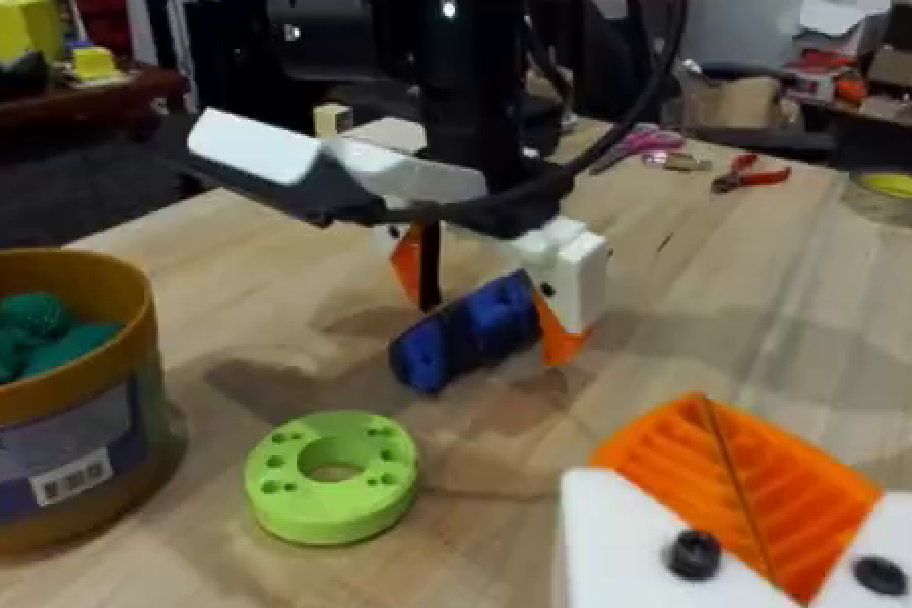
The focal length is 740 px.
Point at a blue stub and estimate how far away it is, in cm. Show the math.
Location: (472, 326)
Edges: (450, 304), (484, 367)
Size in pixels = sqrt((484 - 450)^2 + (367 - 304)^2) = 72 px
Actual size ≈ 4.9 cm
Distance = focal length * actual size / size in pixels = 740 * 4.9 / 72 = 50.4 cm
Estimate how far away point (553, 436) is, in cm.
44.4
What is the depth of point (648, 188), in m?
0.811
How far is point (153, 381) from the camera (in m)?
0.362
